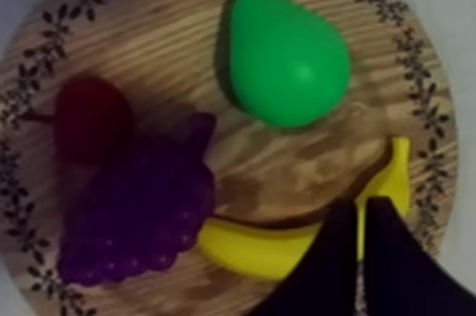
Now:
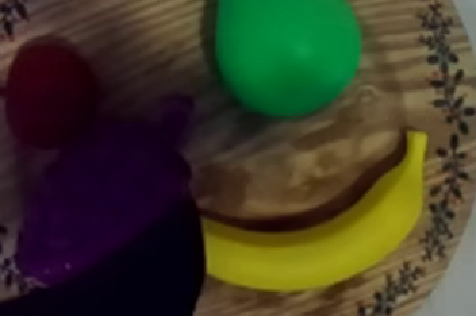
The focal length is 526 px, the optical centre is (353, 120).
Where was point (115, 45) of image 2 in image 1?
[143, 77]
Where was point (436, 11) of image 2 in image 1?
[408, 35]
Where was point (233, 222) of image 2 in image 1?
[248, 224]
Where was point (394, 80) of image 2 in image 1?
[377, 96]
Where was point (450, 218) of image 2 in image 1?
[435, 211]
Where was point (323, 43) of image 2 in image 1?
[320, 65]
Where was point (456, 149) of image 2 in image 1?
[435, 151]
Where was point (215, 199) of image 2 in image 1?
[232, 206]
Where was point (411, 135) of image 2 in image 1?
[396, 140]
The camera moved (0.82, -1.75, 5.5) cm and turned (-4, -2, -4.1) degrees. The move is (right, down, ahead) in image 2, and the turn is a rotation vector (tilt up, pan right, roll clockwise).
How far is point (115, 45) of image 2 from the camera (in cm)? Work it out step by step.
In image 1: (143, 77)
Lens distortion: too large to triangulate
Depth by eye: about 25.4 cm
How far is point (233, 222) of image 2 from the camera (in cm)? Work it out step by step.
In image 1: (248, 224)
Lens distortion: small
Corrected for the turn = (248, 224) rotated by (4, 2, 4.1) degrees = (262, 179)
Shift in y = 179 - 222 = -43 px
Pixels from centre = 179 - 120 = 59 px
Depth = (focal length * move down - pixels from centre * move ahead) / shift = (526 * (-1.75) - 59 * 5.5) / (-43) = (-920.5 - 324.5) / (-43) = -1245 / (-43) = 29.0 cm
